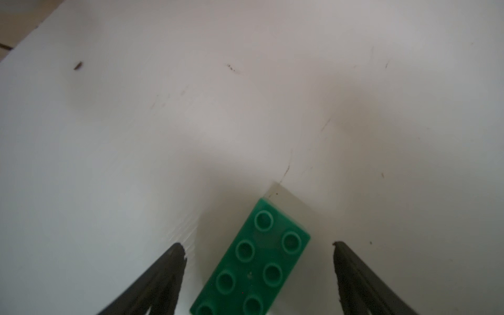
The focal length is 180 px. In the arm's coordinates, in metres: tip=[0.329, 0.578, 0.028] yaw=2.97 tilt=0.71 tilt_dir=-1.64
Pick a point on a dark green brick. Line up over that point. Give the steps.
Dark green brick: pixel (256, 273)
Going straight down, the gripper lands at: (254, 256)
Gap right in the image ≈ 0.001 m
Gap up in the image ≈ -0.005 m
Image right, in the arm's axes = (cos(yaw), sin(yaw)) = (cos(2.97), sin(2.97)) = (-0.985, 0.171)
Image up, in the arm's axes = (-sin(yaw), cos(yaw)) = (-0.171, -0.985)
Move = gap right * image right + gap up * image up = 0.001 * (-0.985, 0.171) + (-0.005) * (-0.171, -0.985) = (0.000, 0.005) m
Goal = tip + move = (0.329, 0.578) + (0.000, 0.005) = (0.329, 0.583) m
Length of the move = sqrt(0.000^2 + 0.005^2) = 0.005 m
Already lined up (within 0.02 m)? 0.005 < 0.02, so yes
